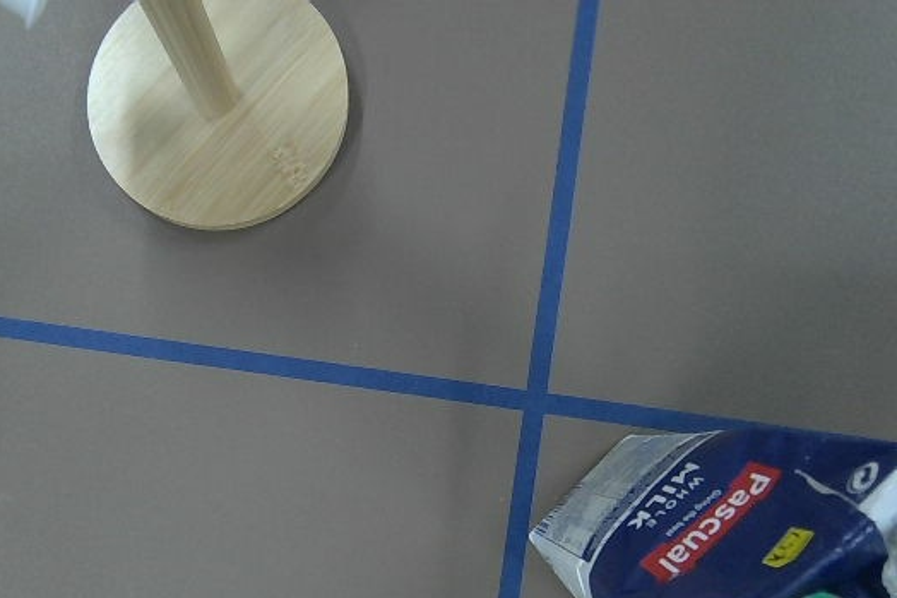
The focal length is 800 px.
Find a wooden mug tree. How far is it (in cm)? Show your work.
Location: (218, 129)
Endpoints: (88, 114), (346, 114)
Size in pixels = 346 - 88 = 258 px
Actual size: about 12.5 cm
Depth = focal length * actual size / size in pixels = 800 * 12.5 / 258 = 38.8 cm
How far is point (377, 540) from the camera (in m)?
0.38
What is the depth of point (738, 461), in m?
0.24
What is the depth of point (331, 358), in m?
0.39
